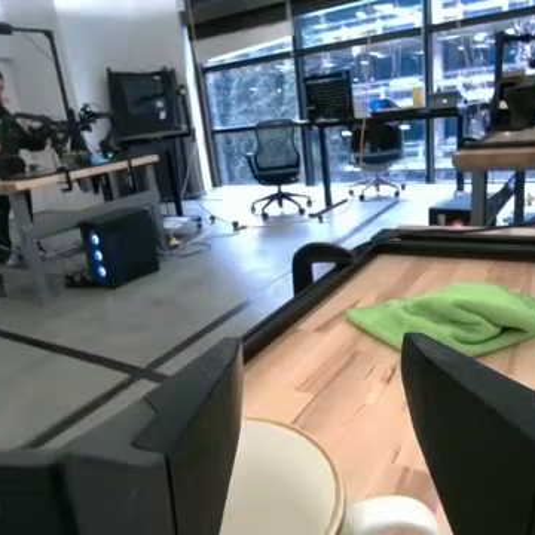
For a straight-on approach to the white mug seen at (278,476), what lateral and vertical repositioning does the gripper need first? Report lengths in metres.
=> 0.009 metres left / 0.086 metres down.
Depth estimate for the white mug seen at (278,476), please. Report lengths in metres.
=> Around 0.190 metres.
